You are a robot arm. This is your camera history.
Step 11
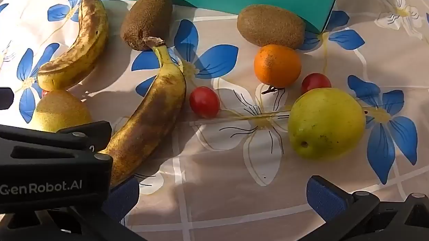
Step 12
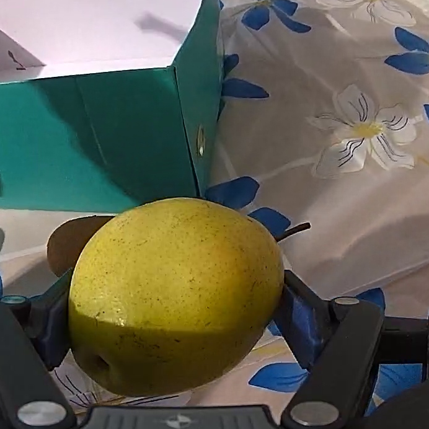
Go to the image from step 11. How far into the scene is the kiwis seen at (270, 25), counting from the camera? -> Approx. 22.4 cm.
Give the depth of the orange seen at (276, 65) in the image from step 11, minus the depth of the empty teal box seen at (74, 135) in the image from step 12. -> -4.3 cm.
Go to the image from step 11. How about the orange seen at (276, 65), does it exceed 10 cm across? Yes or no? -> No.
